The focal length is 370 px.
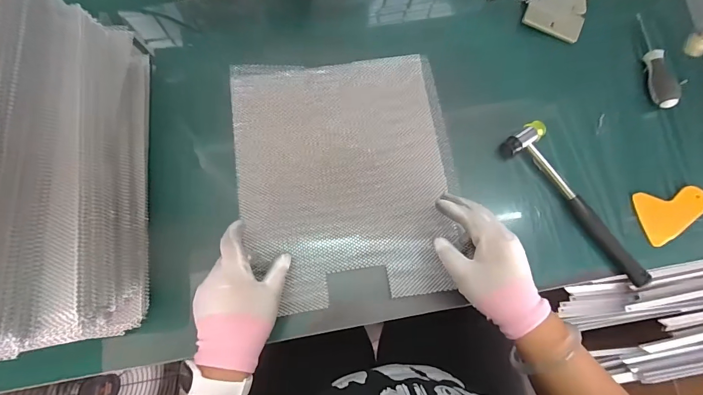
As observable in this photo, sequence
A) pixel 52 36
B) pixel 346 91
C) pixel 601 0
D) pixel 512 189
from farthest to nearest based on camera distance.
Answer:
1. pixel 512 189
2. pixel 601 0
3. pixel 346 91
4. pixel 52 36

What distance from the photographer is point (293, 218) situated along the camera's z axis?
1.504ft

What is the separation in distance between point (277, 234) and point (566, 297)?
1.779ft

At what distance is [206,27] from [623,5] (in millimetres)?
718

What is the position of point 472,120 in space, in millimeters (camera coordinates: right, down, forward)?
(319, -204, 971)

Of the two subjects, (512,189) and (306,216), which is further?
(512,189)

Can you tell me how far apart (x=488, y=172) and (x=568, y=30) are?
51.1 centimetres

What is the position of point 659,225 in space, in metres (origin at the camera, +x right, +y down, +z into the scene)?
(0.405, 0.037, 0.483)

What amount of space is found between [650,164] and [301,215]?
0.633 meters

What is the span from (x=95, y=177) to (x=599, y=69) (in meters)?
0.838

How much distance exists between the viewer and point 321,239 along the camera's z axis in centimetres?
46.2

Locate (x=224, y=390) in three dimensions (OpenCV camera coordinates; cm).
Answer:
(-12.0, 18.2, 34.6)

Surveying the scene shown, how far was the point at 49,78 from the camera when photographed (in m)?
0.364

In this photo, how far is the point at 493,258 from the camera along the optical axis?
38.2 cm

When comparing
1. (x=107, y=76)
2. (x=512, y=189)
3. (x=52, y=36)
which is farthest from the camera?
(x=512, y=189)

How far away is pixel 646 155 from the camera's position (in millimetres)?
661

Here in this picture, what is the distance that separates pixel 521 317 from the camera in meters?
0.371

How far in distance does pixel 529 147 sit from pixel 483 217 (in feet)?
0.497

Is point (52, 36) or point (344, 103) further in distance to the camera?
point (344, 103)

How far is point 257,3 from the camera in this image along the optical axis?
57.8 cm

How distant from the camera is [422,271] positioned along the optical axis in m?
0.449

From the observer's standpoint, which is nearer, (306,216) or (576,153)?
(306,216)

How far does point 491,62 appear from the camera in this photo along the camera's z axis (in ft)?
2.829
